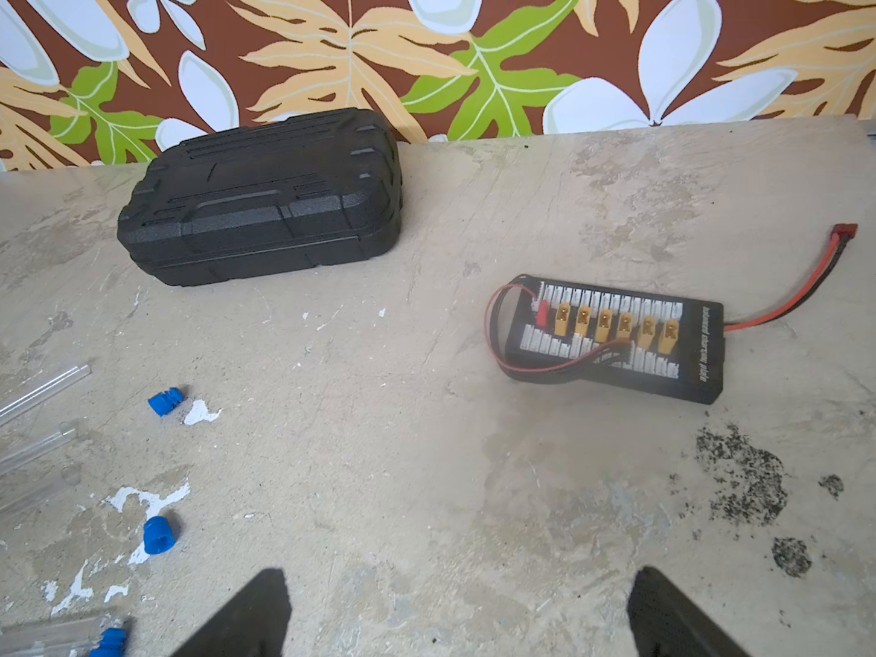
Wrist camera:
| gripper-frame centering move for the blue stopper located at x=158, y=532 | left 7.8 in; down 5.0 in |
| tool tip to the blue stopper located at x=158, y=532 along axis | 5.1 in |
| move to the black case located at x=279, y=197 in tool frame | left 5.9 in; up 2.0 in; forward 11.6 in |
